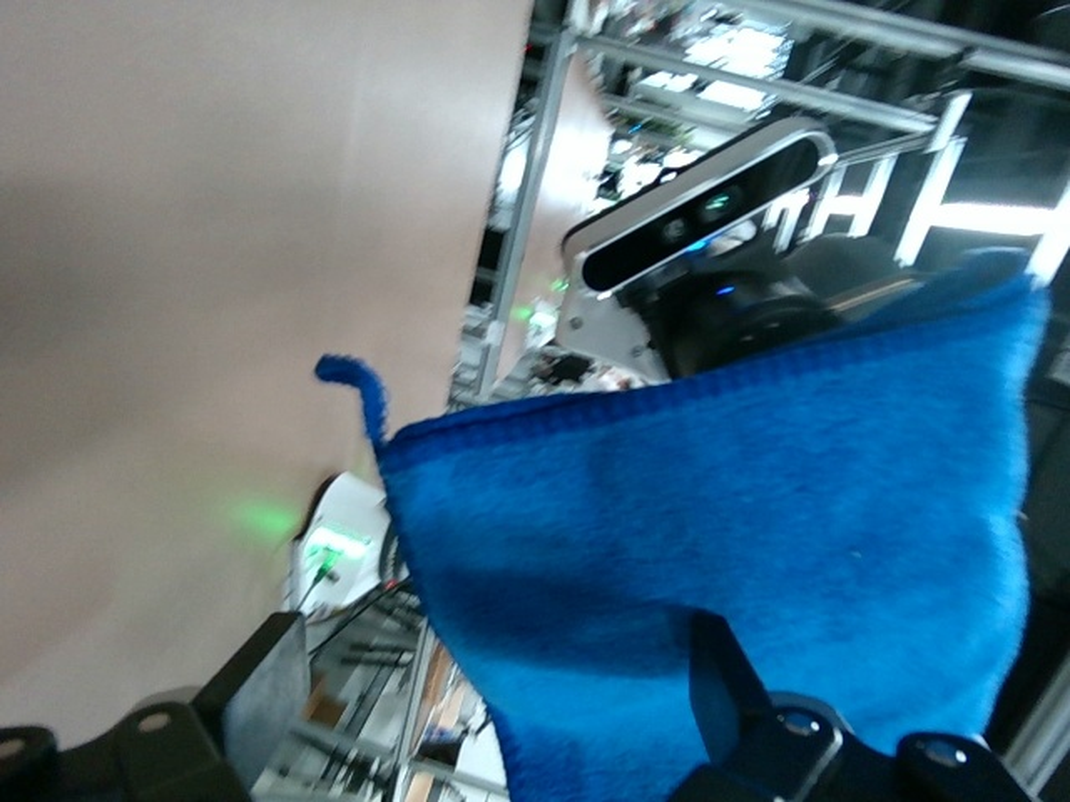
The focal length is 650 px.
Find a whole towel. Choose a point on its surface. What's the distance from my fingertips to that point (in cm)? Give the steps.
Where the fingertips would meet: pixel (499, 653), depth ~ 16.4 cm
Whole towel: pixel (820, 492), depth ~ 14.4 cm
Ahead = object depth - fingertip depth = 14.4 - 16.4 = -2.0 cm
Right of the fingertips ~ 7.3 cm
Down from the fingertips ~ -4.4 cm
Total distance = sqrt(ahead**2 + right**2 + down**2) = sqrt((-2.0)**2 + 7.3**2 + (-4.4)**2) = 8.8 cm
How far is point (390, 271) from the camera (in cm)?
97.5
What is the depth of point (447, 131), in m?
1.052
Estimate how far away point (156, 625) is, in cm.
61.2
